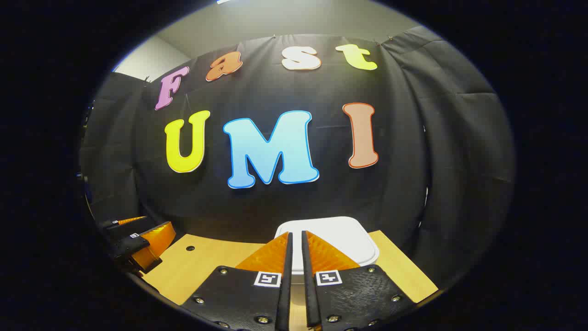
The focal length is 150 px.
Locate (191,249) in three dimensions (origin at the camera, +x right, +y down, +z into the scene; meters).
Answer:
(-0.522, 0.455, 0.493)

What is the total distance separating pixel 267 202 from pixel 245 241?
0.278 m

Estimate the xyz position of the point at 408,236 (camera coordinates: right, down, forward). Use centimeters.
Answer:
(64.7, 42.8, 55.6)

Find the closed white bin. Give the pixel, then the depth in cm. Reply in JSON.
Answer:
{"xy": [349, 234], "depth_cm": 28.6}

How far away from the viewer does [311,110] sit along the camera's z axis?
532 mm

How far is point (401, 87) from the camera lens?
1.570 feet

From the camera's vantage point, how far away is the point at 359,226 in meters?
0.313

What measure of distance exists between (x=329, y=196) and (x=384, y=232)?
1.461ft

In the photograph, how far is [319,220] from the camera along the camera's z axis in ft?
1.215

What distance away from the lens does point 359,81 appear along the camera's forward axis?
523 mm

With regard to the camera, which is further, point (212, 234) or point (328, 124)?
point (212, 234)

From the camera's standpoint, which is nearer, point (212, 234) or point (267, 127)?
point (267, 127)

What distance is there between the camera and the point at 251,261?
8.2 cm

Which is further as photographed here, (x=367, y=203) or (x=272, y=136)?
(x=367, y=203)

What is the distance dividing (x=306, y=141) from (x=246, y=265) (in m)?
0.503

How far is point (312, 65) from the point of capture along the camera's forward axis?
52.0 centimetres

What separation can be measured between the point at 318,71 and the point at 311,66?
0.048 m

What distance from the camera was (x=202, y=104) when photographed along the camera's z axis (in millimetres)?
522
